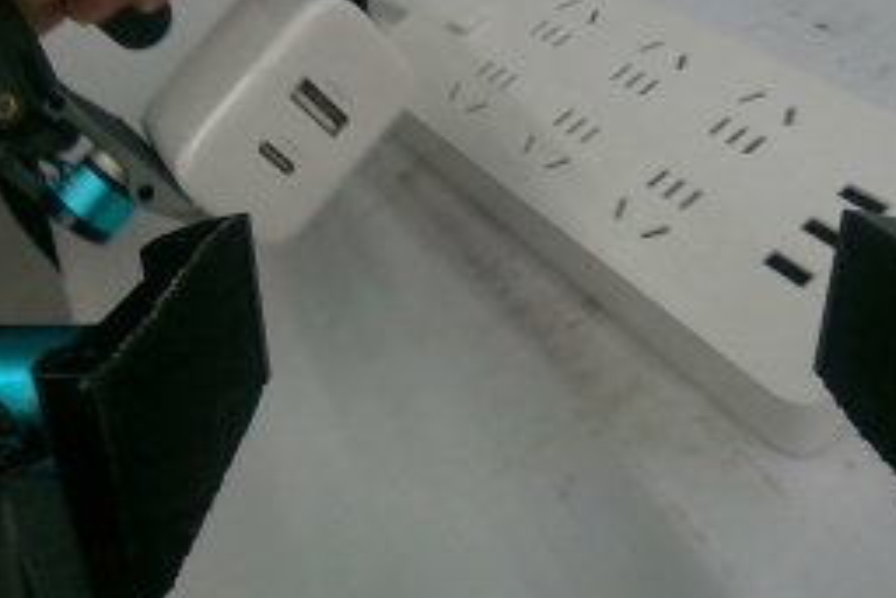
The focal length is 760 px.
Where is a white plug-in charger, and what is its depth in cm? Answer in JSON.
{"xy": [274, 110], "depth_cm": 15.7}
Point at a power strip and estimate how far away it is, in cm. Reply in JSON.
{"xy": [666, 155], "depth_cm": 22.0}
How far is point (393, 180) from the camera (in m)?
0.292
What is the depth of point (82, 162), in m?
0.155
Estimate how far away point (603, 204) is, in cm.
21.7
